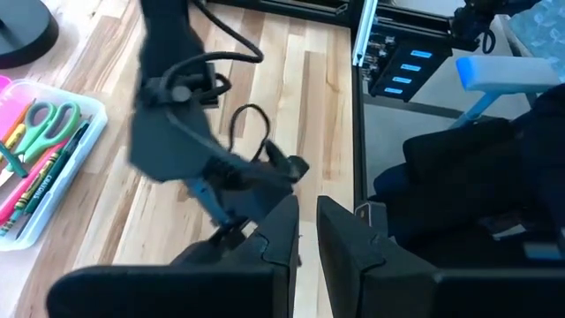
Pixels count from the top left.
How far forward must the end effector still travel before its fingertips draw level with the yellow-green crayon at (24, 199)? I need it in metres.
0.226 m from the fingertips.
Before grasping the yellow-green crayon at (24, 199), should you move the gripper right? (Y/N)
N.
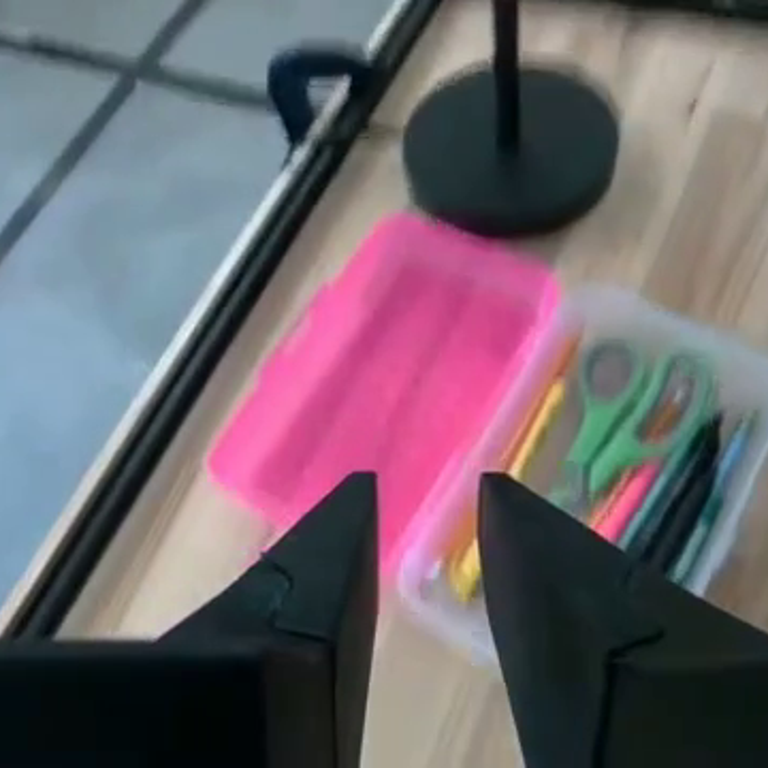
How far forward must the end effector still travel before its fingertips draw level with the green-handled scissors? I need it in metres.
0.272 m from the fingertips.
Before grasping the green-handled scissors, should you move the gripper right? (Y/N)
Y.
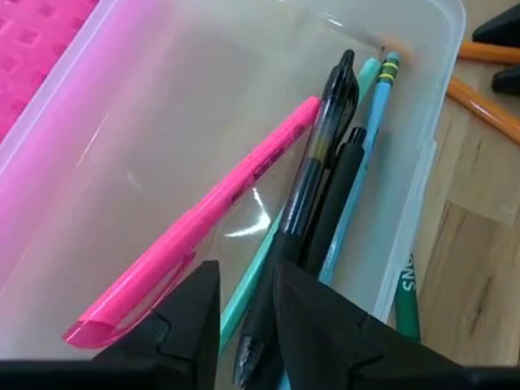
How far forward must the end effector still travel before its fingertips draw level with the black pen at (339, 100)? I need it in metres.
0.081 m from the fingertips.
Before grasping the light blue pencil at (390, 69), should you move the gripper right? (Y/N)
Y.
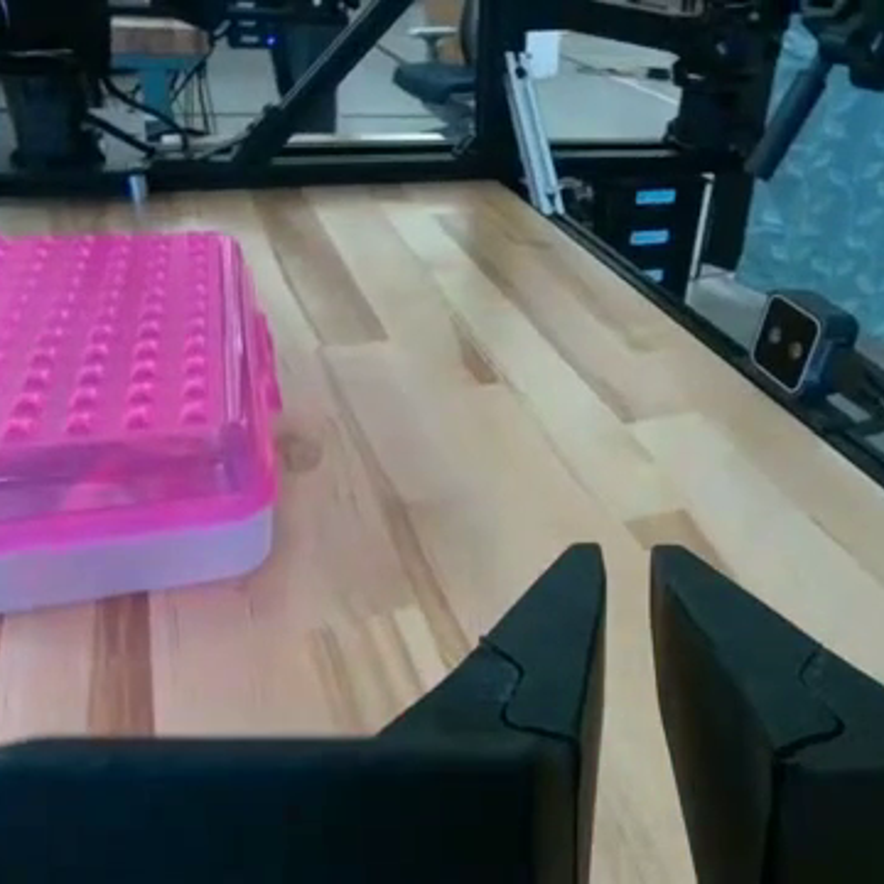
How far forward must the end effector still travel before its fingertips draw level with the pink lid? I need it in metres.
0.140 m from the fingertips.
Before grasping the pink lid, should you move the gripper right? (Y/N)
N.
